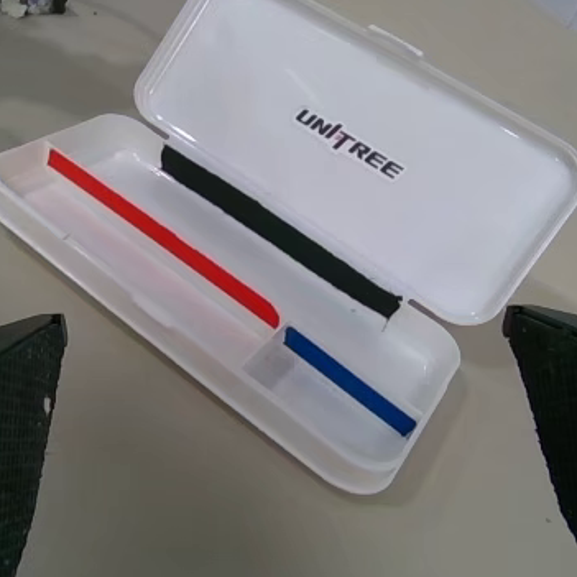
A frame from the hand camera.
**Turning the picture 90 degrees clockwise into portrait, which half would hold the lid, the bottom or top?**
bottom

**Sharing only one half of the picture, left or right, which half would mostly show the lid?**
right

